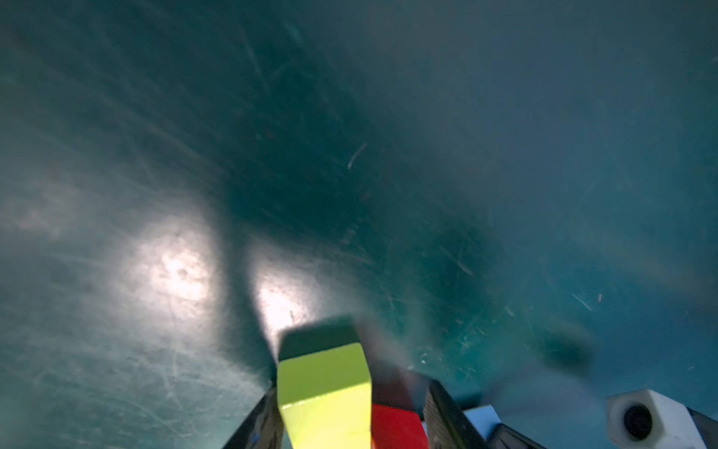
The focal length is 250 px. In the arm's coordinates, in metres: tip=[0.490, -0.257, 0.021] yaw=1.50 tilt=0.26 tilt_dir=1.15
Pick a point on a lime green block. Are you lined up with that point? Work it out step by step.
Lime green block: pixel (325, 379)
Spot straight below the gripper: (356, 375)
Offset right in the image ≈ -0.012 m
Offset up in the image ≈ 0.013 m
Image right, in the arm's axes = (cos(yaw), sin(yaw)) = (cos(1.50), sin(1.50)) = (0.071, 0.997)
Image up, in the arm's axes = (-sin(yaw), cos(yaw)) = (-0.997, 0.071)
Move = offset right * image right + offset up * image up = -0.012 * (0.071, 0.997) + 0.013 * (-0.997, 0.071) = (-0.014, -0.011) m
Goal = tip + move = (0.490, -0.257) + (-0.014, -0.011) = (0.476, -0.268) m
Length of the move = sqrt((-0.014)^2 + (-0.011)^2) = 0.018 m
Lined up (within 0.02 m)? 0.018 < 0.02, so yes
